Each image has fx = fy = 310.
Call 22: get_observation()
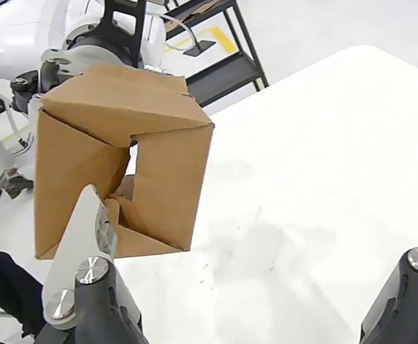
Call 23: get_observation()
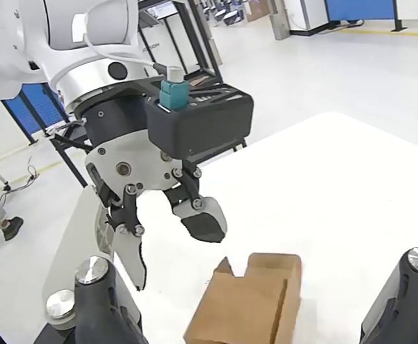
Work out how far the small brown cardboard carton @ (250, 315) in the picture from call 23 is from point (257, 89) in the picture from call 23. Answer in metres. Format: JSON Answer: {"result_m": 3.139}
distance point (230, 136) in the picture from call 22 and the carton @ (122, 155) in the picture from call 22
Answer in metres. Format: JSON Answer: {"result_m": 0.432}
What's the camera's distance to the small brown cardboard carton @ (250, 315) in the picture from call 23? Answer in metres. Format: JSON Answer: {"result_m": 0.283}
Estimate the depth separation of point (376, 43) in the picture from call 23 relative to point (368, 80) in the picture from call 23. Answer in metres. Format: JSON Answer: {"result_m": 0.684}
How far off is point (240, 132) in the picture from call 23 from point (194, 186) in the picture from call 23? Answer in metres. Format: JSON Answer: {"result_m": 0.091}
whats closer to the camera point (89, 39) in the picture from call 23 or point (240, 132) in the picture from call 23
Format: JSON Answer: {"result": "point (240, 132) in the picture from call 23"}
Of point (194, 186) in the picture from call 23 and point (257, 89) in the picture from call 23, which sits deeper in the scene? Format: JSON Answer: {"result": "point (257, 89) in the picture from call 23"}
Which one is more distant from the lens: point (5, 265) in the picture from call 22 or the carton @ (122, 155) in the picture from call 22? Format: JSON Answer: {"result": "point (5, 265) in the picture from call 22"}
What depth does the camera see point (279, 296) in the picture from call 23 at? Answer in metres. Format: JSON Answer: {"result_m": 0.286}
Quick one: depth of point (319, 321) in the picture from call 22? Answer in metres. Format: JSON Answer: {"result_m": 0.295}
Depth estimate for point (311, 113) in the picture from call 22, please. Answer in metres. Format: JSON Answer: {"result_m": 0.525}
